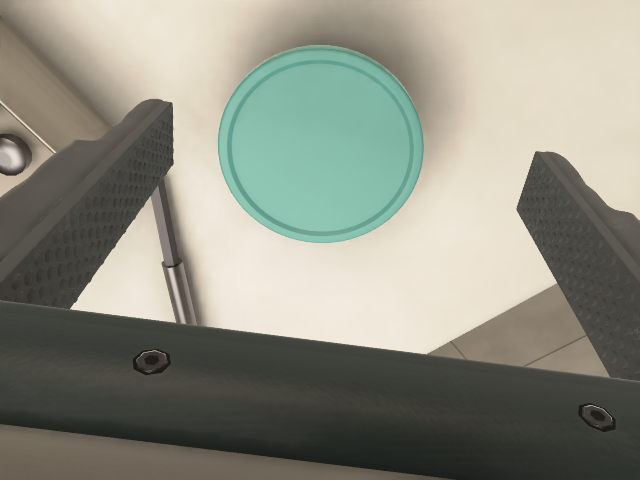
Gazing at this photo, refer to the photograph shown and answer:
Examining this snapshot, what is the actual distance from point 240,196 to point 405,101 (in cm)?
9.8

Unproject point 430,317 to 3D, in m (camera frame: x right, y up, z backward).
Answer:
(0.076, -0.054, -0.390)

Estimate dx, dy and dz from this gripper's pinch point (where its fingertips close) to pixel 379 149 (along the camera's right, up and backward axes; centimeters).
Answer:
(1.9, 1.5, -7.9)

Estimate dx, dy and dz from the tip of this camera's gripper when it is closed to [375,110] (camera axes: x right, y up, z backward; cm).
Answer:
(1.6, 3.3, -6.9)

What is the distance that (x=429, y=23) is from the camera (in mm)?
294

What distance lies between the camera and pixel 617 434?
0.236 feet

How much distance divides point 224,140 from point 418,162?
9.8 cm

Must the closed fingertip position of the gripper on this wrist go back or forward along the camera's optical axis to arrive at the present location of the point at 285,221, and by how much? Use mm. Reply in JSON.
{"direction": "forward", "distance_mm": 102}

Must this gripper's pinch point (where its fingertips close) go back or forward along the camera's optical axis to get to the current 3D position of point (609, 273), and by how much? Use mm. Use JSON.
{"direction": "back", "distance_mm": 64}

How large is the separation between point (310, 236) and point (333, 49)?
100 mm

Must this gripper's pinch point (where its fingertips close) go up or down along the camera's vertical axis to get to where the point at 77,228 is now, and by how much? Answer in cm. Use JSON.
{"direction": "down", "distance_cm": 2.7}

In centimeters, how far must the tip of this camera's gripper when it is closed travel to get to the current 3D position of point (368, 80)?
7.8

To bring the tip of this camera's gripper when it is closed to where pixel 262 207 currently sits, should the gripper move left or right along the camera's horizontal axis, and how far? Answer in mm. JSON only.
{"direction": "left", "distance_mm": 42}

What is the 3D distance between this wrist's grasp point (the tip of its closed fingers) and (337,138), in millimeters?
80

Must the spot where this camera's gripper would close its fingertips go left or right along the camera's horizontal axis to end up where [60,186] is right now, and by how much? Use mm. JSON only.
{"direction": "left", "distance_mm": 72}

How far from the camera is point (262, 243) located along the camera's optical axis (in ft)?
1.200

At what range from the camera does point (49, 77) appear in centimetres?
30.2

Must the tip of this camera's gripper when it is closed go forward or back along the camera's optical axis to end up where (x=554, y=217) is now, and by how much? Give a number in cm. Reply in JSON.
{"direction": "back", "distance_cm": 2.9}

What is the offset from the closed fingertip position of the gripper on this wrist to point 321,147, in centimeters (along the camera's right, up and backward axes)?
(-1.0, 1.7, -8.0)

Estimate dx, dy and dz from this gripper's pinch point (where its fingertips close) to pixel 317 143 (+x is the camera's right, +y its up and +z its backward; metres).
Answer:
(-0.012, 0.018, -0.079)
